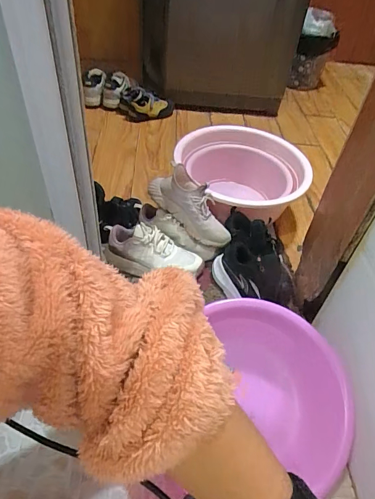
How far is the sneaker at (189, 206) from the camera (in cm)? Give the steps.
Edges: (157, 177), (227, 243)
Physical size parallel to the image plane ≈ 23.9 cm
Size in pixels = √((227 − 157)² + (243 − 177)²) = 96 px
Focal length ≈ 370 px
Distance = focal length × physical size ÷ size in pixels = 370 × 23.9 ÷ 96 = 92.1 cm
